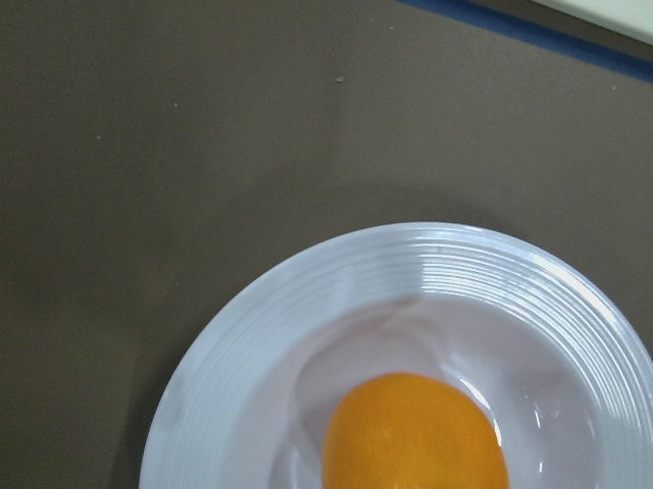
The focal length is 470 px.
The scene depth at point x=412, y=285 is 8 inches.
Point x=582, y=85 has a depth from the camera of 9 inches.
Between point x=539, y=232 and point x=582, y=85, the distance is 3 inches.
Measured from the camera, point x=395, y=90 is 9 inches away.
The direct distance between point x=395, y=90 and point x=16, y=264 works out to 7 inches.
